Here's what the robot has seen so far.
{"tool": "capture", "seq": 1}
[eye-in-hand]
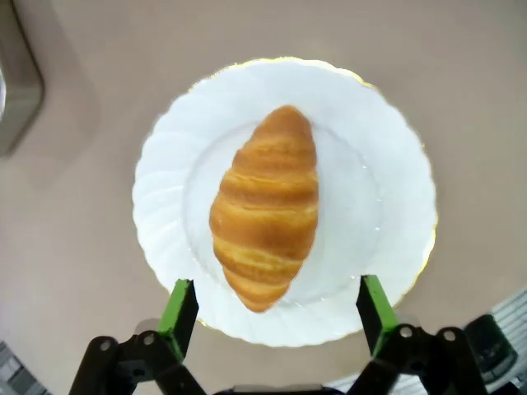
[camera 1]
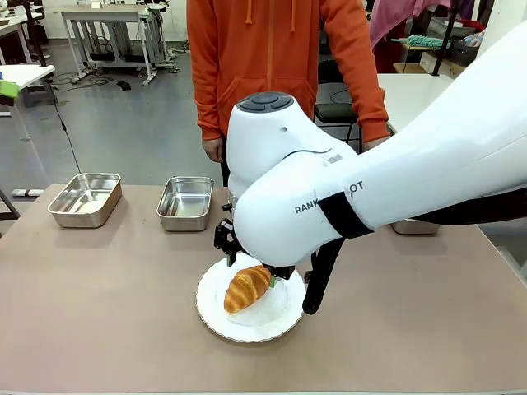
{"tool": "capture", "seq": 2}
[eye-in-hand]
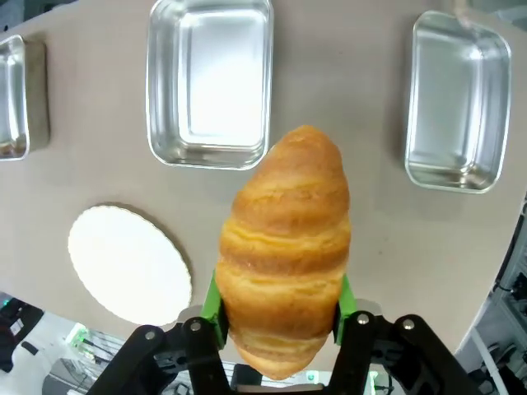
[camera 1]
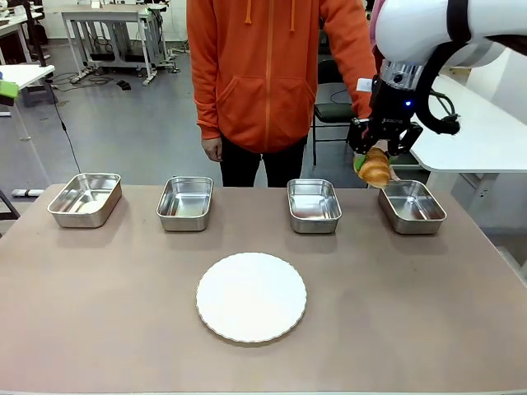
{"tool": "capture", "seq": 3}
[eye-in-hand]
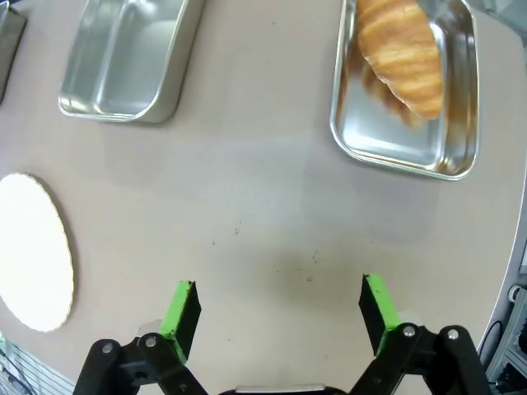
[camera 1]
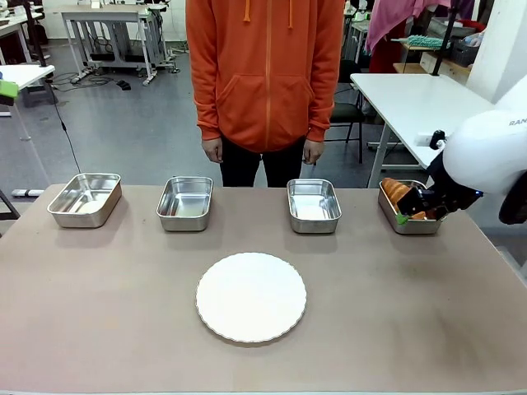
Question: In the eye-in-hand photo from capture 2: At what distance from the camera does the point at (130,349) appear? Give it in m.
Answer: 0.087 metres

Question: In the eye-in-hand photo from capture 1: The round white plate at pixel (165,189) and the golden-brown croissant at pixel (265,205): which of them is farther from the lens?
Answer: the round white plate

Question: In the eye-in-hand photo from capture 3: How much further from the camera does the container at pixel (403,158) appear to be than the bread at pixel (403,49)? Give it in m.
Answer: 0.059 metres

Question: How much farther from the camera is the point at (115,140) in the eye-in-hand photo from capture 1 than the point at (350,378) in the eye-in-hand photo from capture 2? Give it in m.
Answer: 0.136 metres

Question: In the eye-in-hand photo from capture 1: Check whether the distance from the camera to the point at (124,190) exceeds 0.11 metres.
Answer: yep

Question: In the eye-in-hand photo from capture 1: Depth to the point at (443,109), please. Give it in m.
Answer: 0.173 metres

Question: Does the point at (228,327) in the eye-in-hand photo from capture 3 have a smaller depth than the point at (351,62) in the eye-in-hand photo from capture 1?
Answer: nope

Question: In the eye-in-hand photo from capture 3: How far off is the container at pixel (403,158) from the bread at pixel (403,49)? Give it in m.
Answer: 0.099 metres

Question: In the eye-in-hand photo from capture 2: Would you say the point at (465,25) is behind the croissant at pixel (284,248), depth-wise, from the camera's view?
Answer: yep

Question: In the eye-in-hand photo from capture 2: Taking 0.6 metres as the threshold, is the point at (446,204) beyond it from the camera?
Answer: nope

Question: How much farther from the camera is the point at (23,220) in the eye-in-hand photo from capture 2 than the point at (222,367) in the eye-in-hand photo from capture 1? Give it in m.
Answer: 0.155 metres

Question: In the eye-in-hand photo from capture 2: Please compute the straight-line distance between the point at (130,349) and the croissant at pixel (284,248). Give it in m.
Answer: 0.065 metres

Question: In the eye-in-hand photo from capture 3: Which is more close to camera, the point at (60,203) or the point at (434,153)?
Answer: the point at (434,153)

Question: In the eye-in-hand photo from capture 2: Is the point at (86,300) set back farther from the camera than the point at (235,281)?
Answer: yep

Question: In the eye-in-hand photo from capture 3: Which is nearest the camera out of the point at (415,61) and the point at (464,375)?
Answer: the point at (464,375)

